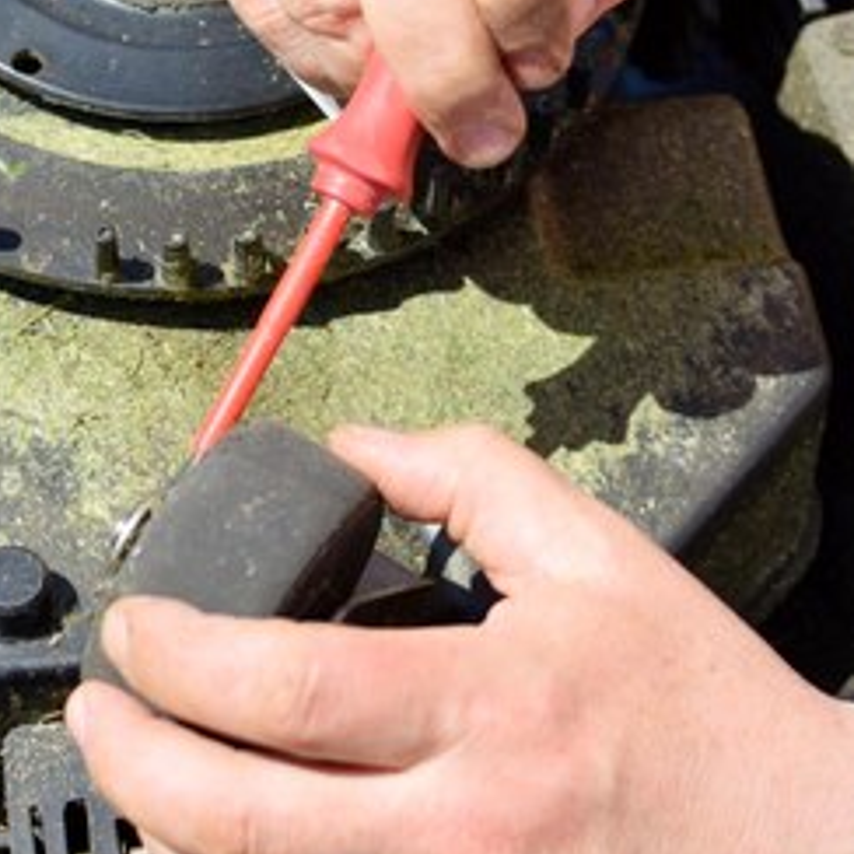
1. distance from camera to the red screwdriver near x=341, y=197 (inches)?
Approximately 47.7in
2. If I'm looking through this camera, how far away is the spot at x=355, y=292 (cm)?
Approximately 129.3cm
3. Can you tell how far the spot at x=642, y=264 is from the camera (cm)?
Approximately 130.0cm
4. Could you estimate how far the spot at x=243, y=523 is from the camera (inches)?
Approximately 45.3in
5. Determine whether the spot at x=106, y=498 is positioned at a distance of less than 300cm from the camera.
Yes
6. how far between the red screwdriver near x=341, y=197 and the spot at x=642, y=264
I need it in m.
Approximately 0.131m
